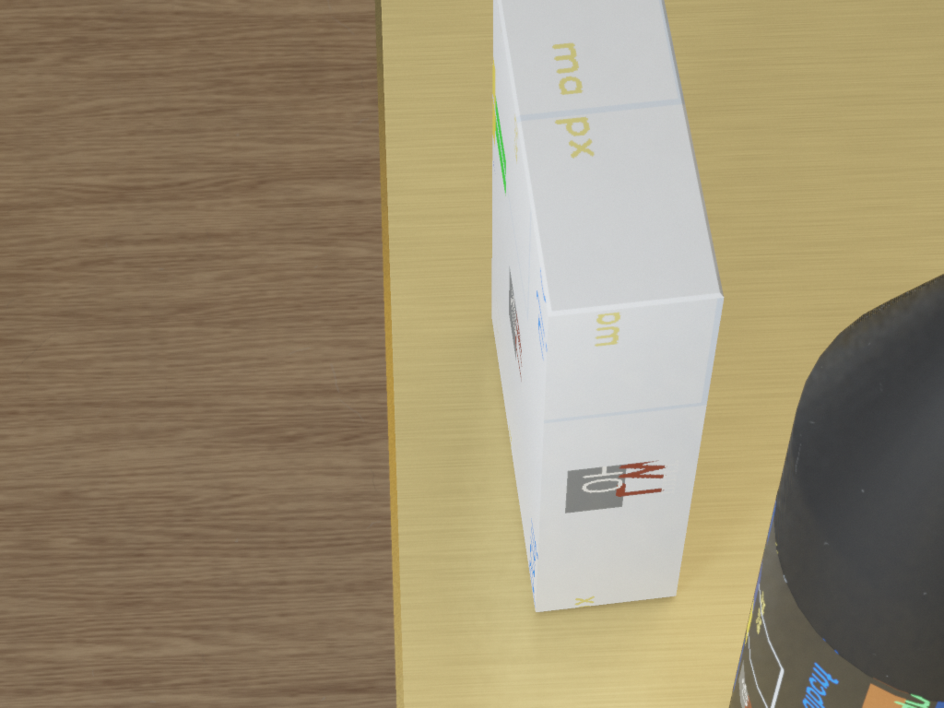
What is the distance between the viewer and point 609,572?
0.66 meters

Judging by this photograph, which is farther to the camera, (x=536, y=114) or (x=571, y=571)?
(x=571, y=571)

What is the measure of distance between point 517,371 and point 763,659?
0.397ft

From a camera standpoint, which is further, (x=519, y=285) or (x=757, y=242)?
(x=757, y=242)

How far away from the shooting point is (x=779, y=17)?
0.77 meters

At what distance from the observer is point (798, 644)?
1.724 ft

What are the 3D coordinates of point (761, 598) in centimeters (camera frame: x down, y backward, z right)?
(5.3, -54.8, 6.2)

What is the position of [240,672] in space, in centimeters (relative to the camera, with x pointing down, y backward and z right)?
(19.6, -156.6, -14.3)

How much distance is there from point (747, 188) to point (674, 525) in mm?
141

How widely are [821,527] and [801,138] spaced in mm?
287

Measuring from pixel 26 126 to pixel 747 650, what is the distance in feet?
4.15

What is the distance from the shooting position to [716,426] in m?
0.70

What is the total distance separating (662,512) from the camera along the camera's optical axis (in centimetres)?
63.2

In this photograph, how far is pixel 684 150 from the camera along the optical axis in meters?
0.56

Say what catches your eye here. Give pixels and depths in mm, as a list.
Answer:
- box (599, 294): 542 mm

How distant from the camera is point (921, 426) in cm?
45.5

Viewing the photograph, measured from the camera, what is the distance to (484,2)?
77.6 cm

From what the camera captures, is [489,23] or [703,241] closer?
[703,241]
